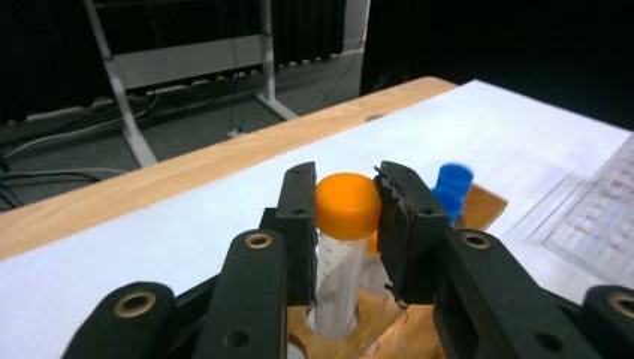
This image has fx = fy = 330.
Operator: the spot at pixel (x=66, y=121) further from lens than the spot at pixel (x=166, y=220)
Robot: yes
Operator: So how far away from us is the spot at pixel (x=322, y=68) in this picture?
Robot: Around 8 feet.
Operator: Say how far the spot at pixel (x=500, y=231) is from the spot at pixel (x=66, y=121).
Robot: Estimated: 7 feet.
